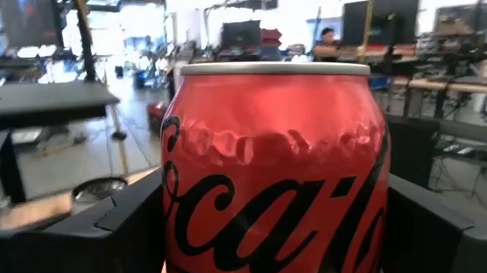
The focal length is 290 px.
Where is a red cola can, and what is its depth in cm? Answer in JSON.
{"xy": [274, 136], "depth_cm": 6.5}
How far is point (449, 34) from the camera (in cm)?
364.6
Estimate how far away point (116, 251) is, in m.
0.062
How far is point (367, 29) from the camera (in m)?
2.571
